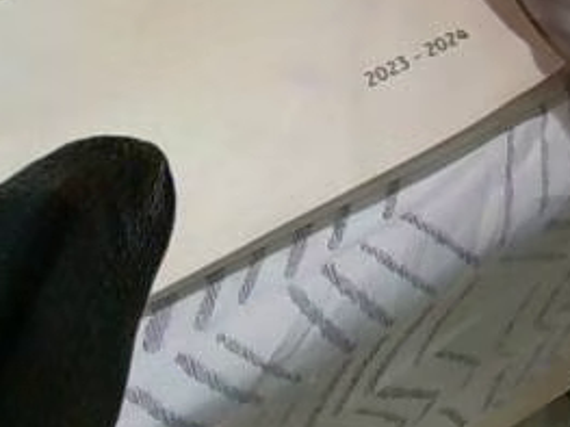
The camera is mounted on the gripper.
Point (74, 313) or point (178, 57), farther from camera?
point (178, 57)
Along the viewing direction, how far away is point (271, 76) (centimeters)?
28.9 centimeters
Looking at this photo, what's the depth of point (29, 285) (centimeters)?
7.1 centimeters
need distance point (178, 57) to point (274, 135)
Measure in centimeters.
4.6 centimeters
Can you tell how far point (311, 350) is from the camera (centimeters)?
27.4 centimeters
What is the direct line distance between point (408, 226) and point (74, 313) (centimeters)?
20.3 centimeters
How much distance separates the camera from point (408, 226) (centimeters)?
27.4 centimeters
Tell me the distance from the viewpoint to point (274, 135). Measure in centimeters.
28.2 centimeters
